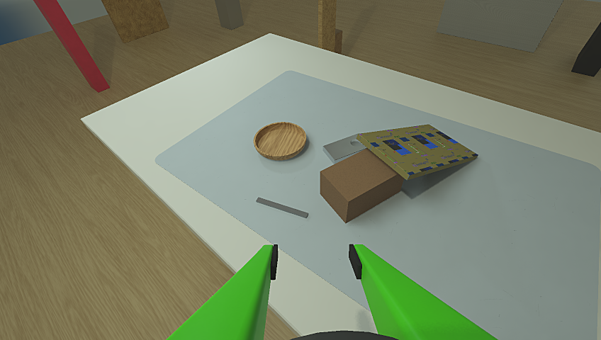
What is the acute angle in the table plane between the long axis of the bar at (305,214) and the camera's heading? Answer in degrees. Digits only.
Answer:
64
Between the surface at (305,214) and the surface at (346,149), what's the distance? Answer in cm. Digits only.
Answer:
16
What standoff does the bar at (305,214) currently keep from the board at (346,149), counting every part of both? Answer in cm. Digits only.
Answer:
12
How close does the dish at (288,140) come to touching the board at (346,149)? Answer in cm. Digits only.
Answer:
3
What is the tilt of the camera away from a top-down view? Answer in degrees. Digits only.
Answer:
44
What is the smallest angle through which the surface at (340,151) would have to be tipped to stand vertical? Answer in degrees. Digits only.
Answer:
90
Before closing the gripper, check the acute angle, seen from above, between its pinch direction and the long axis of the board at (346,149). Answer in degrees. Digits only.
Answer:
24
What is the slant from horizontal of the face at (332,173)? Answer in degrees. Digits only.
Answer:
0
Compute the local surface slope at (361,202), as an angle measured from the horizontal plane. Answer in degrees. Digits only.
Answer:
90
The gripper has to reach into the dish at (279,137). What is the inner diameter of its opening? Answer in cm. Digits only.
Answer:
9
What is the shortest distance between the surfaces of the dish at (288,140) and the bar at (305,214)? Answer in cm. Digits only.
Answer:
8
